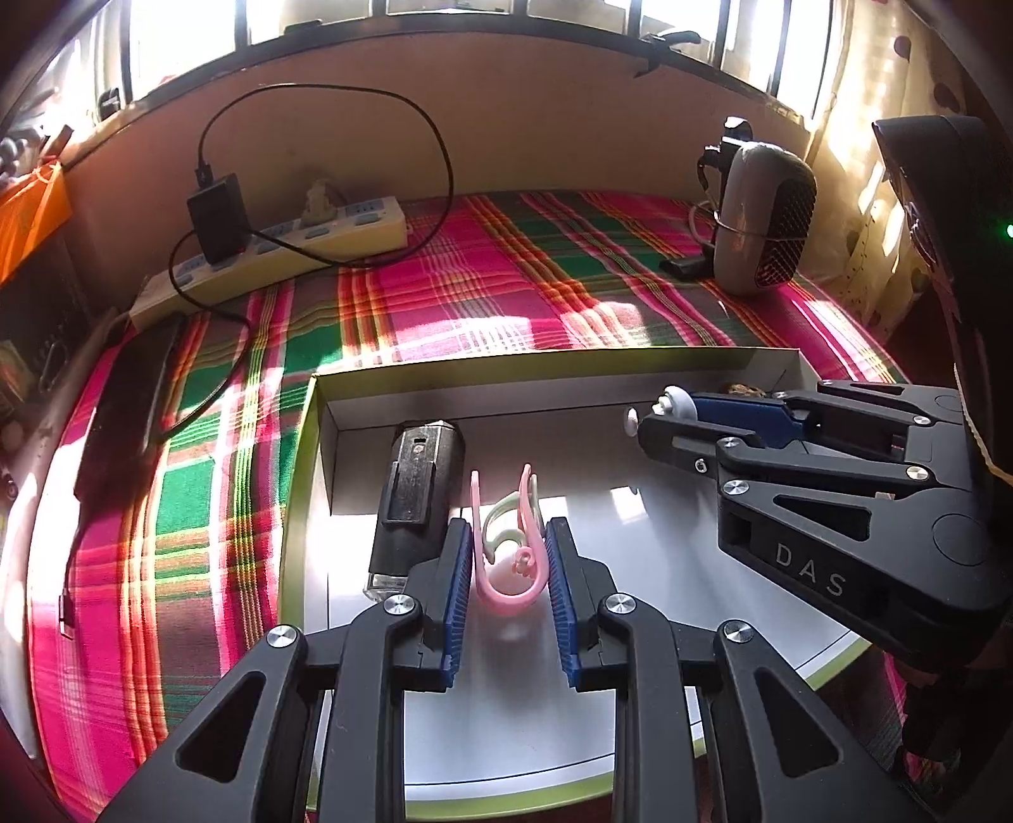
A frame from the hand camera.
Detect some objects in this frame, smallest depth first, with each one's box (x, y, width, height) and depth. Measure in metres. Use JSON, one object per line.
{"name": "black flashlight", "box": [365, 420, 100, 181], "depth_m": 0.128}
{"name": "black power adapter", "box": [187, 173, 64, 92], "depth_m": 0.204}
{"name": "white power strip", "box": [129, 197, 278, 133], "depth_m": 0.258}

